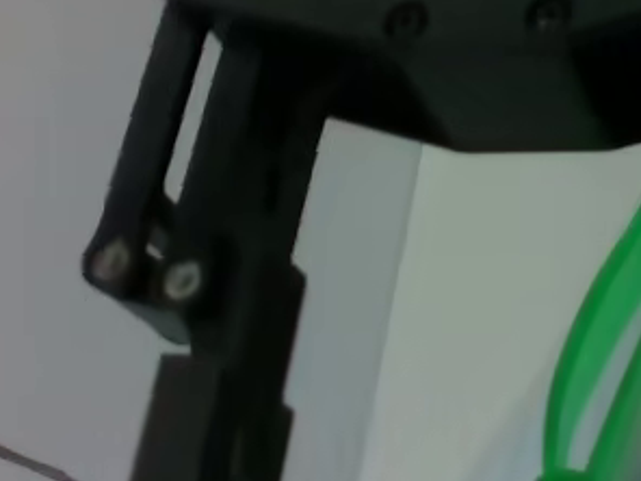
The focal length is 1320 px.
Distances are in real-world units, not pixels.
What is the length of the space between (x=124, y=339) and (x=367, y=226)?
16.6cm

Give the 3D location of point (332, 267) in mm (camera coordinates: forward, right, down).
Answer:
(664, 6, 14)

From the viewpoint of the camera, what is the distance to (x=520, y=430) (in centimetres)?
45.8

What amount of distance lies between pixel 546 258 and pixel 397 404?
12.4 cm

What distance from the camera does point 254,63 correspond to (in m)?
0.16

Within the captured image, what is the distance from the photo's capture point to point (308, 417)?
1.990ft

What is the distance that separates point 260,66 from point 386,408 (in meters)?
0.46

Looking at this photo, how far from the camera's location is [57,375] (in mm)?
552

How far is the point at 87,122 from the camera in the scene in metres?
0.63

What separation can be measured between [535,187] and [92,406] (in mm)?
206

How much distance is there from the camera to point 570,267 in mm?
476

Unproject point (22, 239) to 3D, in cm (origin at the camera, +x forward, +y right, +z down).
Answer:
(57.8, -12.9, -0.1)

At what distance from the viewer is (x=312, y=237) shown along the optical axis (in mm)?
669

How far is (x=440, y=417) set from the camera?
535 millimetres

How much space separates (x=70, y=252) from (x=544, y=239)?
211 mm

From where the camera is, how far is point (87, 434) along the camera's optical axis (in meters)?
0.55

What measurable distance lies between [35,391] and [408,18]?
1.393 feet

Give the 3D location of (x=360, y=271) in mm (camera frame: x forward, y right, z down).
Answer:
(672, 20, 16)
